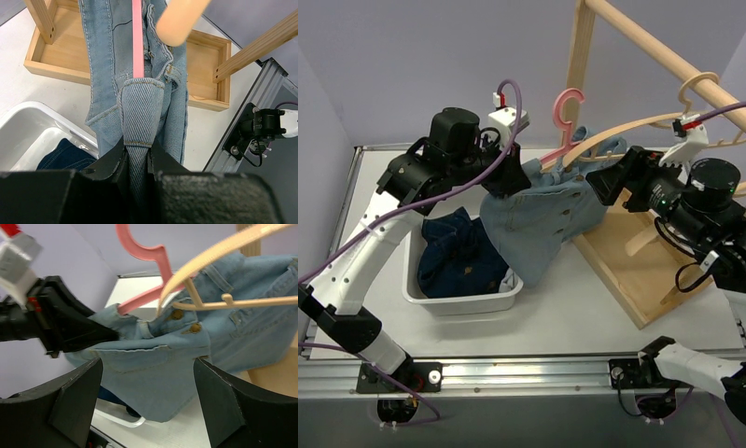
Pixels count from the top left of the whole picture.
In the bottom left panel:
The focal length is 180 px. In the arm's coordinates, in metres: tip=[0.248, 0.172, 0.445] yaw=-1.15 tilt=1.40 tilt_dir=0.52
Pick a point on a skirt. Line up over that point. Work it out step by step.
Skirt: at (158, 373)
Where the gripper would land: (227, 412)
Error right in the image ≈ -0.062 m
Error up in the image ≈ 0.039 m
Image right, in the arm's axes = (cos(yaw), sin(yaw)) = (cos(-1.15), sin(-1.15)) = (0.408, -0.913)
Image up, in the arm's axes = (-sin(yaw), cos(yaw)) = (0.913, 0.408)
Move = error right × image right + error up × image up = -0.062 × (0.408, -0.913) + 0.039 × (0.913, 0.408) = (0.010, 0.073) m
Goal = tip + move = (0.248, 0.172) + (0.010, 0.073) = (0.258, 0.245) m
Length of the move = √(0.010² + 0.073²) = 0.074 m
Lined up before moving (within 0.02 m)? 0.074 ≥ 0.02, so no
